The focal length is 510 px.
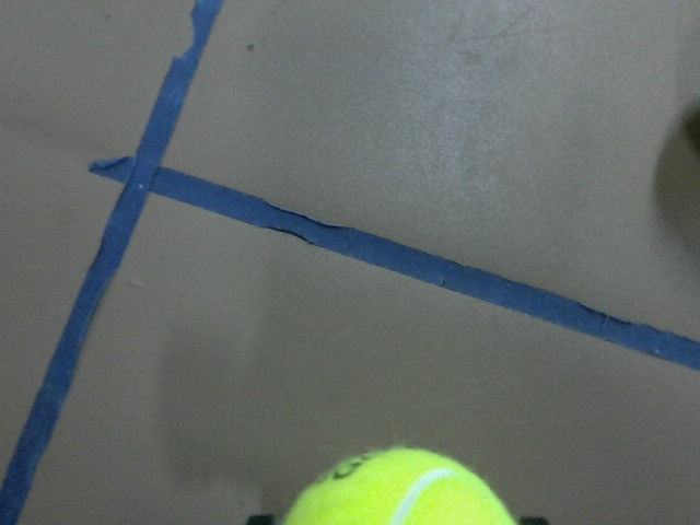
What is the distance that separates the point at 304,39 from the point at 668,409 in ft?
0.607

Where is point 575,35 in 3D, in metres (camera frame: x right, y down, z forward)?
(0.085, -0.085, 0.190)

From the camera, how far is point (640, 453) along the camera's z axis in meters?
0.172

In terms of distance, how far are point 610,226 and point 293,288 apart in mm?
115

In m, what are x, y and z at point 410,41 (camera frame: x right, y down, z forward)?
(0.022, -0.082, 0.189)

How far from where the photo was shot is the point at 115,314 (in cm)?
17.6

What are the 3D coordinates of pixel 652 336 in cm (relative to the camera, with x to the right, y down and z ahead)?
(10.5, 2.6, 17.7)

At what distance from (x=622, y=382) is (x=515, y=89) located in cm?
11.1

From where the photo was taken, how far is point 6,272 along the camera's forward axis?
17.7 cm

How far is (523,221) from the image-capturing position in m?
0.181

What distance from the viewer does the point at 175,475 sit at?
0.556 feet

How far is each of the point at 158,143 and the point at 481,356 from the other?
13.8cm

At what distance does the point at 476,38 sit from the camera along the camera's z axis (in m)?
0.190

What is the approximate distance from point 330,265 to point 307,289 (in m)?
0.012

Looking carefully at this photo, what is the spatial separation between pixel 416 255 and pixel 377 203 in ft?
0.075

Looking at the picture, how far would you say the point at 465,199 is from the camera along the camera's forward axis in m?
0.182

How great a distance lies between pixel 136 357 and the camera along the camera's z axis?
0.174 meters

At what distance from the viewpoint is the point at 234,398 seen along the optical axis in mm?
173
